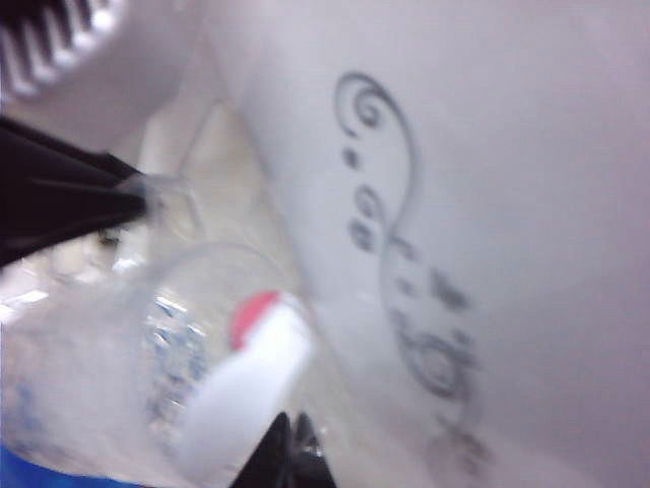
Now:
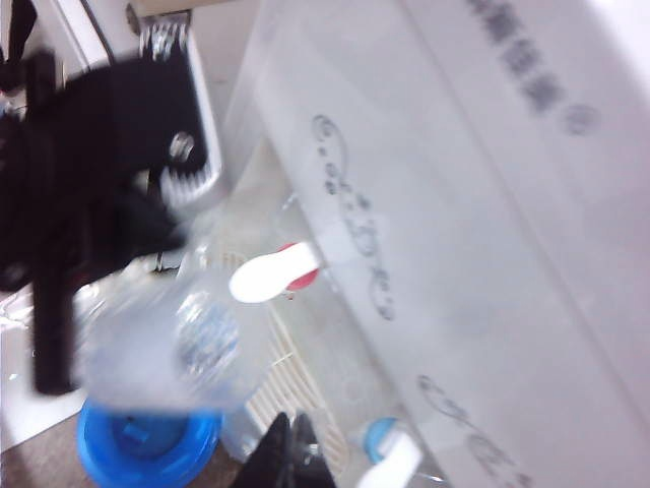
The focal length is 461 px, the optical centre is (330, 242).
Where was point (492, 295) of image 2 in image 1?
out of view
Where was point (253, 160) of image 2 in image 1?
[207, 146]
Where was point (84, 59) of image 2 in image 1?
out of view
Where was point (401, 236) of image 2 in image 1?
[557, 405]
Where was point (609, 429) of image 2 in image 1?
out of view
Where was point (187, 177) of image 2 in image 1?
moved
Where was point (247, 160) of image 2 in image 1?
[198, 143]
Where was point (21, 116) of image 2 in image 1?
out of view
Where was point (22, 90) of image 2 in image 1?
out of view
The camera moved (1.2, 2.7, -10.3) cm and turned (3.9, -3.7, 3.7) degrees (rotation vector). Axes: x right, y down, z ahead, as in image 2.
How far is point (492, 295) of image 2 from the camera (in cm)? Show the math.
Match in image 1: out of view, so can't triangulate
Depth ≈ 13.9 cm
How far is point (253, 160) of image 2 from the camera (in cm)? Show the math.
Match in image 1: (207, 146)
Lens distortion: small
With the camera's turn undone = (207, 146) rotated by (-3.9, 3.7, -3.7) degrees = (235, 186)
Shift in y = 186 − 160 = 26 px
Pixels from centre = 186 − 242 = -56 px
Depth = (focal length × move down − pixels from centre × move ahead) ÷ shift = (461 × 2.7 − (-56) × (-10.3)) ÷ 26 = (1244.7 − 576.8) ÷ 26 = 667.9 ÷ 26 = 25.7 cm
